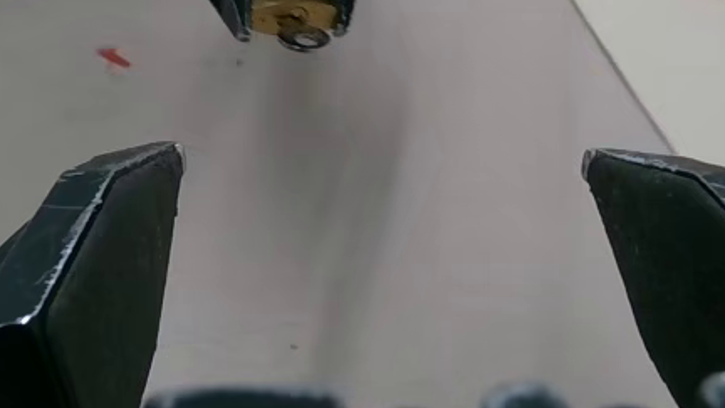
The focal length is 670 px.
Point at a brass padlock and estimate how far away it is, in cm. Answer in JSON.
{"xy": [294, 10], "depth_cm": 15.8}
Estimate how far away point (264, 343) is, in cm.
21.6
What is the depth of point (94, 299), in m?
0.067
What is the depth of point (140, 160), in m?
0.086
